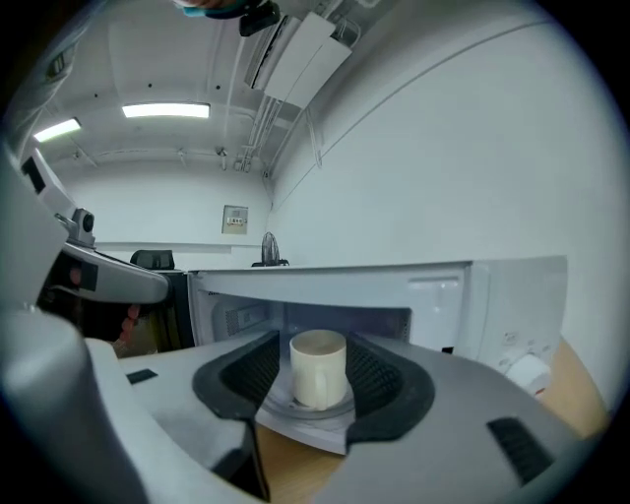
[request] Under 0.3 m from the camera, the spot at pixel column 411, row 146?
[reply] no
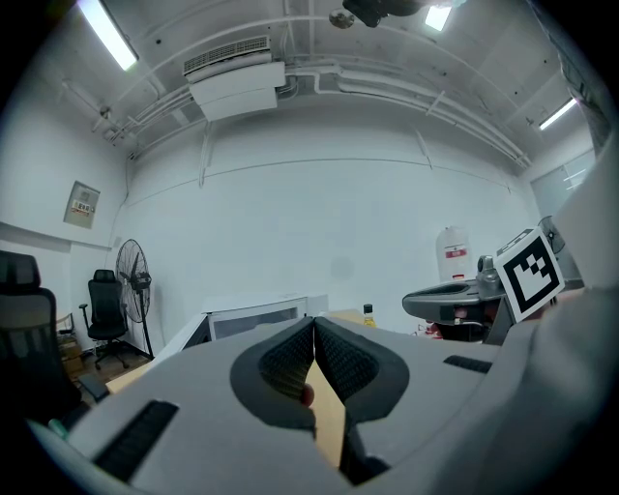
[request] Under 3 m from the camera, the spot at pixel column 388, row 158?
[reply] yes
